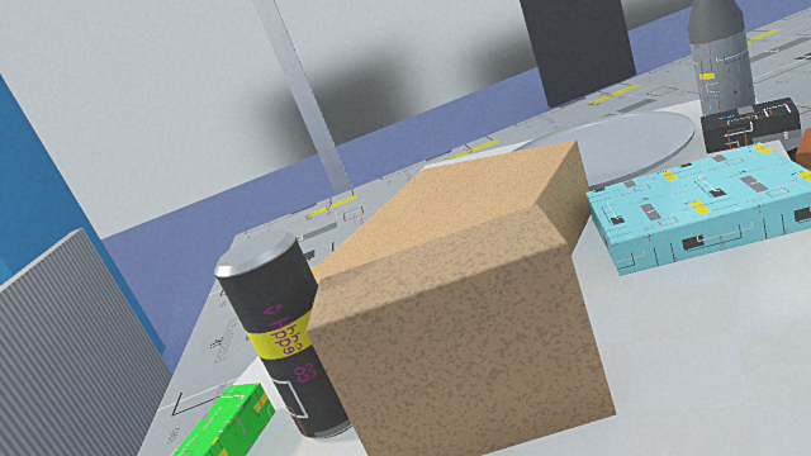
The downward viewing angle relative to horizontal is 20°.
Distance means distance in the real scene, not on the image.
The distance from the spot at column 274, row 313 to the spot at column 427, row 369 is 0.102 metres.
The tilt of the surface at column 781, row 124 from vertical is 0°.
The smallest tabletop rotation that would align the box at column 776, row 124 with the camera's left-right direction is 23°.
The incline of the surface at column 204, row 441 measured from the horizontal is 1°.
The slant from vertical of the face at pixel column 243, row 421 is 0°.
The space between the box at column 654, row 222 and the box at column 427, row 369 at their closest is 0.091 metres.
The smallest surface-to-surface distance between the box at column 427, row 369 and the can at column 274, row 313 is 0.014 metres.
